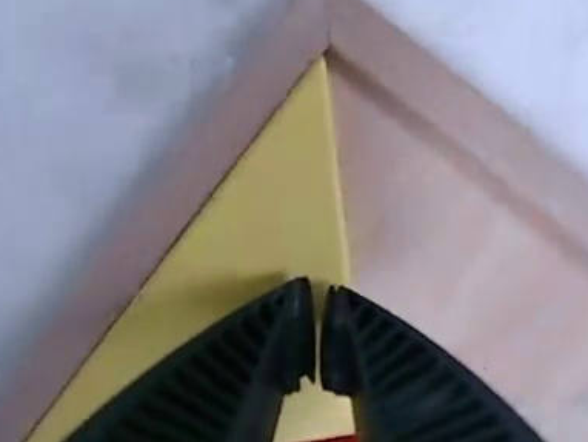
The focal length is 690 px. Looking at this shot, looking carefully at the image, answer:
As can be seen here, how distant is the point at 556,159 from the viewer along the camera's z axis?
0.420 feet

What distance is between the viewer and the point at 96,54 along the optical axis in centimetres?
12.9

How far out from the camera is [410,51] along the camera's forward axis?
0.405 feet

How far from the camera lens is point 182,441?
0.090 meters

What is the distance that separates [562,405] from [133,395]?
0.087m

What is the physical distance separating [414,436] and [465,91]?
6.6cm

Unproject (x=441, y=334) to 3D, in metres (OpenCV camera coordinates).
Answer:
(0.029, 0.023, 0.136)

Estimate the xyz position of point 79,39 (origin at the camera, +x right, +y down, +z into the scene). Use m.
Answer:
(-0.039, -0.033, 0.128)

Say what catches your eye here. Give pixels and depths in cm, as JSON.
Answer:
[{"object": "yellow triangle", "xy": [260, 213], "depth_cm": 12.8}]

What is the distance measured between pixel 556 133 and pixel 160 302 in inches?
3.20

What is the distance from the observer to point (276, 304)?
120 mm

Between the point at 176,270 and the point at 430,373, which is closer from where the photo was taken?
the point at 430,373

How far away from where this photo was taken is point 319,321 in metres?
0.131

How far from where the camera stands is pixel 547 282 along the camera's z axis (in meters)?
0.133

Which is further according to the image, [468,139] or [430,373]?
[468,139]

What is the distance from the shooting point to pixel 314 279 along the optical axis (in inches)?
5.14

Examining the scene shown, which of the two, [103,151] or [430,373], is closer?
[430,373]

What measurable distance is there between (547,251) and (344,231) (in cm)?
4.0
